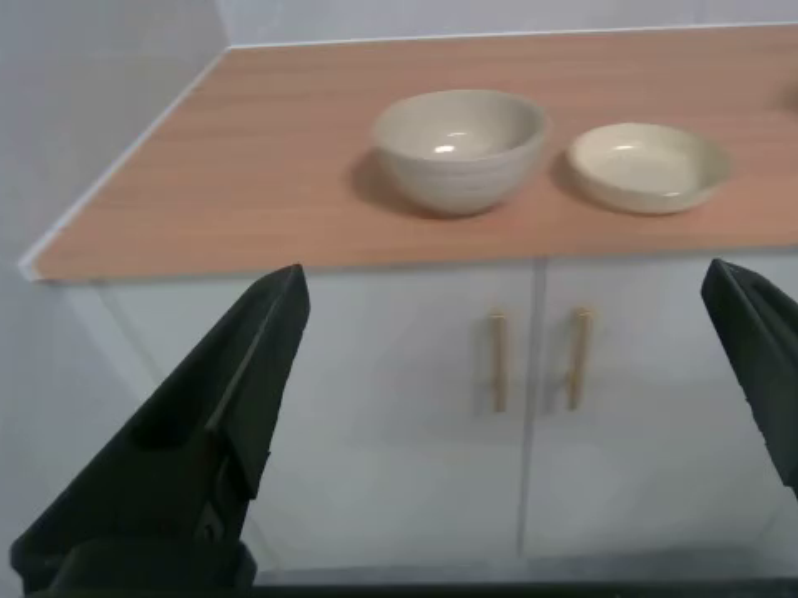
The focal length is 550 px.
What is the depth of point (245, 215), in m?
0.474
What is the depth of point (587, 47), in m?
0.758
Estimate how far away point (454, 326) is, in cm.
50.0
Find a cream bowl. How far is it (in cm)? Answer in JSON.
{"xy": [461, 135], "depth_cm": 50.6}
